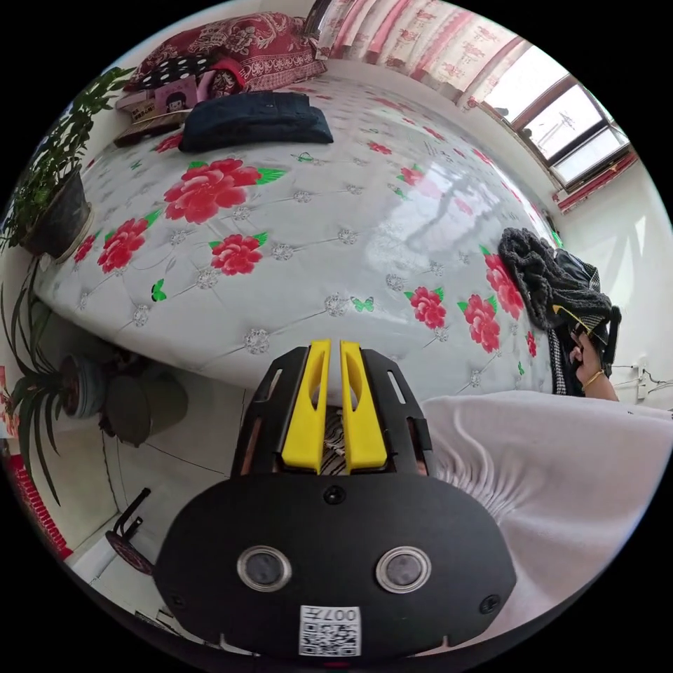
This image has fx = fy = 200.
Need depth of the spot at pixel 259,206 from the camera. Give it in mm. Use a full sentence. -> In camera coordinates, the spot at pixel 259,206 has a depth of 310 mm.
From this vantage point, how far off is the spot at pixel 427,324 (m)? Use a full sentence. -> Along the camera's viewing axis, the spot at pixel 427,324 is 0.351 m out.
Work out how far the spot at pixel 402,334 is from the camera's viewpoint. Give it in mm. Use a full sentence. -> In this image, the depth of the spot at pixel 402,334 is roughly 330 mm.
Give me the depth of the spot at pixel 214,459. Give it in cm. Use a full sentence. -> Relative to the camera, the spot at pixel 214,459 sits at a depth of 90.7 cm.
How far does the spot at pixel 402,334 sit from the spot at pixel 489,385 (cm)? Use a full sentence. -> The straight-line distance between the spot at pixel 489,385 and the spot at pixel 402,334 is 26.6 cm.
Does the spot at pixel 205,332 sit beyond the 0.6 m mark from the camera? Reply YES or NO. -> NO
